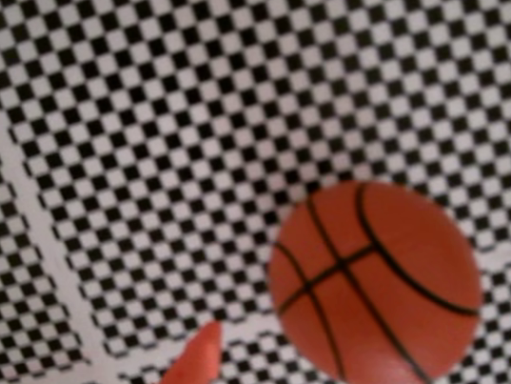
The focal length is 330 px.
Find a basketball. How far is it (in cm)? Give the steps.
Location: (376, 289)
Edges: (270, 268), (480, 302)
Span in pixels = √((480 − 270)² + (302 − 268)²) = 213 px
Real span ≈ 6.3 cm
Distance = focal length × real span ÷ span in pixels = 330 × 6.3 ÷ 213 = 9.8 cm
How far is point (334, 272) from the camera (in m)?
0.097
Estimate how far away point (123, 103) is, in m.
0.140
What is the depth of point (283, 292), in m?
0.105
